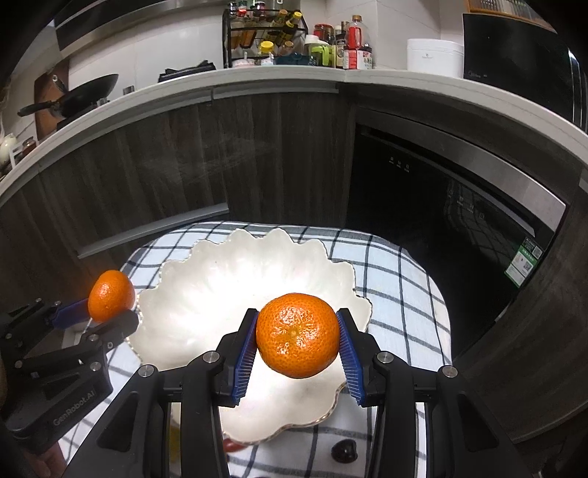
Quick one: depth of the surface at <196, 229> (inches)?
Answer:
18.2 in
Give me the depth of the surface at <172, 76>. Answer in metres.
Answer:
0.476 m
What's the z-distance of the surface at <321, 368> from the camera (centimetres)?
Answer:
9.2 cm
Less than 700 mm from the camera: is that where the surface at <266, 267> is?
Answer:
Yes
